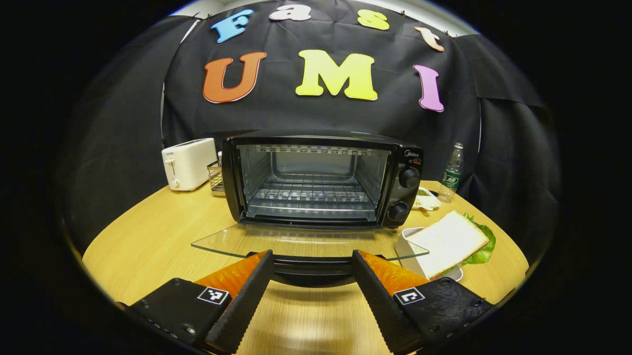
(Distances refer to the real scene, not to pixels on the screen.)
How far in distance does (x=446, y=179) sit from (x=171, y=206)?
2.491 ft

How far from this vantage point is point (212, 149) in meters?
0.521

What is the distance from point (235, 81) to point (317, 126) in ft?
1.346

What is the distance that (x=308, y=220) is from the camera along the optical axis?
272 mm

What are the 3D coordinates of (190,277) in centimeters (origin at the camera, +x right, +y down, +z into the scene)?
(-17.5, 15.4, 14.4)

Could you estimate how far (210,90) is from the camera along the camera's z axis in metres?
0.525

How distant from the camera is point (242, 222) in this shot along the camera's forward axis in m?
0.269

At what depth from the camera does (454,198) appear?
42.7cm

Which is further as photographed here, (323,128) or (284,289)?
(323,128)

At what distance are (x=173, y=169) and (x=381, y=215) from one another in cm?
53.6

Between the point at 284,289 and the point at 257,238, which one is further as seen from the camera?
the point at 257,238

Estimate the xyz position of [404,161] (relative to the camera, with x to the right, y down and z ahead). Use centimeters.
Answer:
(13.0, -2.9, 22.6)

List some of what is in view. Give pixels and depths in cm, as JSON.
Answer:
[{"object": "sandwich", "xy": [447, 244], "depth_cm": 17.5}, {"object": "oven", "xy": [318, 176], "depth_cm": 45.2}]

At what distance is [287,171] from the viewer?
45.1 cm

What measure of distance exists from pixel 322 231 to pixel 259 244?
112 millimetres

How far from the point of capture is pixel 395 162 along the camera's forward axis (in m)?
0.229

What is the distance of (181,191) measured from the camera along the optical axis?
15.65 inches

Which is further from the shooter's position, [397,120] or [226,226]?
[397,120]
